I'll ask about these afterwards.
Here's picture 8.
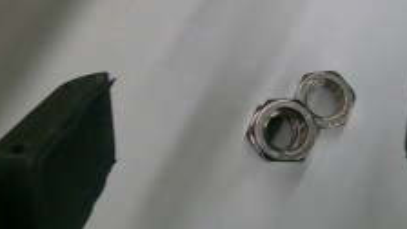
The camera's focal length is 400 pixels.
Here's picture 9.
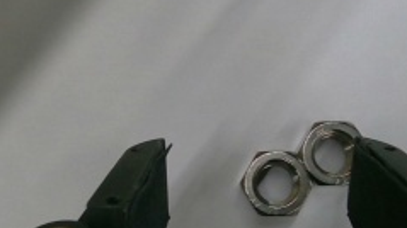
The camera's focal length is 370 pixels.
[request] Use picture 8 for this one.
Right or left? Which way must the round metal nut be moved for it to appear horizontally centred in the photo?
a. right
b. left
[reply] b
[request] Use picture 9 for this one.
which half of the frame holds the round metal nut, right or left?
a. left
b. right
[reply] b
